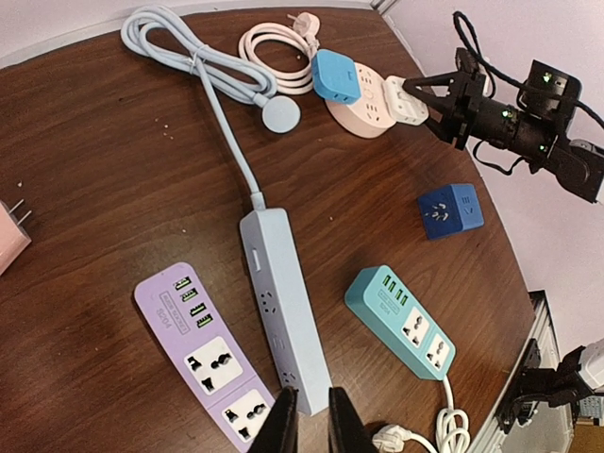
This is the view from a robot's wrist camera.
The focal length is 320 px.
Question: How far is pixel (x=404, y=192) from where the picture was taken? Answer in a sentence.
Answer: Looking through the camera, pixel (x=404, y=192) is about 39.7 cm away.

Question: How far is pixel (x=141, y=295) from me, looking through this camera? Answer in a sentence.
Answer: Pixel (x=141, y=295) is at a depth of 19.7 cm.

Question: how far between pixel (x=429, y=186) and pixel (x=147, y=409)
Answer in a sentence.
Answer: The straight-line distance between pixel (x=429, y=186) and pixel (x=147, y=409) is 42.8 cm.

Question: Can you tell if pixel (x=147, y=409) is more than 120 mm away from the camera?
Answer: Yes

